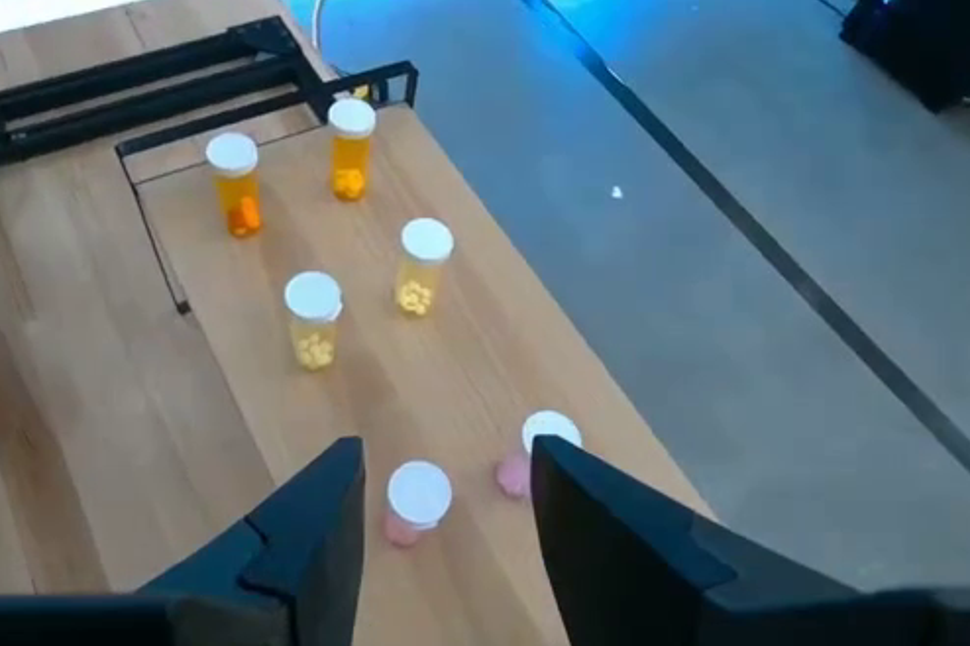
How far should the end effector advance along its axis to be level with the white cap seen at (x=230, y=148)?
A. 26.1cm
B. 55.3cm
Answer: A
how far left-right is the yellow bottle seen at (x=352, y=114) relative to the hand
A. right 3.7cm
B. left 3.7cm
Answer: B
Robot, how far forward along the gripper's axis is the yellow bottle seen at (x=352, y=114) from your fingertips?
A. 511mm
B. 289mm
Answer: B
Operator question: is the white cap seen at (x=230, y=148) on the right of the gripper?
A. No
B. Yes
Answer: A
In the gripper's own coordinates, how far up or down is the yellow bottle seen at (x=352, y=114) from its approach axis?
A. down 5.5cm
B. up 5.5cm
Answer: B
